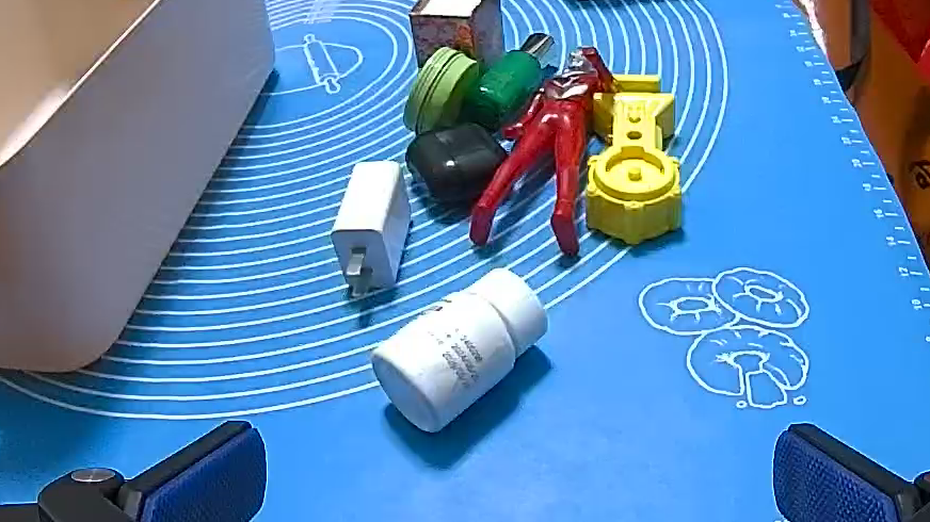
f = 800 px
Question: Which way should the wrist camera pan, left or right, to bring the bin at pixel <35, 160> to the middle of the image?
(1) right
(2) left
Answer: 2

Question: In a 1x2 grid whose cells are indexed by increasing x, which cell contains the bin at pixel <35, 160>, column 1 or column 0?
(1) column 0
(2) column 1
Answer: 1

